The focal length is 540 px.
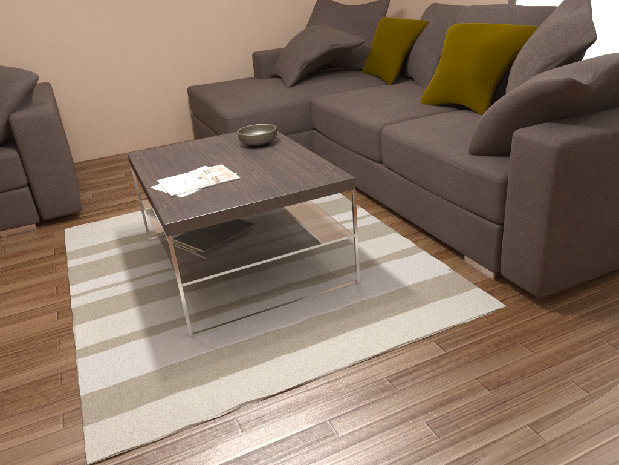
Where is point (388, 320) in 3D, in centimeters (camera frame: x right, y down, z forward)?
(35, 39, 235)

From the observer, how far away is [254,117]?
152 inches

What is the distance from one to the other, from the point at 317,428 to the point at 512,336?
914 mm

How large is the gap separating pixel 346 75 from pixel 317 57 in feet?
1.20

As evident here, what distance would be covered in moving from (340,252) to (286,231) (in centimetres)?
44

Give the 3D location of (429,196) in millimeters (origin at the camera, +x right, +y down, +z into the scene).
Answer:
(640, -192, 2861)

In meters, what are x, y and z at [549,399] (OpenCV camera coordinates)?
(0.84, 0.59, 1.88)

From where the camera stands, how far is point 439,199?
2.79 m

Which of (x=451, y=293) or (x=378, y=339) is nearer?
(x=378, y=339)

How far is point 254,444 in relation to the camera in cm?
181

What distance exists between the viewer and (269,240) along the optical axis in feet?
8.39

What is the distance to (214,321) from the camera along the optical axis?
2456mm

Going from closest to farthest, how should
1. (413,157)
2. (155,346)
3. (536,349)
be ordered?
1. (536,349)
2. (155,346)
3. (413,157)

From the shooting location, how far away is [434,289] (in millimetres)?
2548

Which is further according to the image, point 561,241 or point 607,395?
point 561,241

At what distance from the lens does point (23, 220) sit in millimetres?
3493

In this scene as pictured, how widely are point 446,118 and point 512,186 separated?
973mm

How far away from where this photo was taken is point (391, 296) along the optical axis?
252 centimetres

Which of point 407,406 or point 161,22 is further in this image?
point 161,22

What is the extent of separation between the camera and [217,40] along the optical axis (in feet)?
16.3

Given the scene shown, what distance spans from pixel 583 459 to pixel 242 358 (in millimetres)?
1260

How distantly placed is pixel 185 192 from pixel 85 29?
2.92 meters

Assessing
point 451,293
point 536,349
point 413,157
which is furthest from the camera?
point 413,157
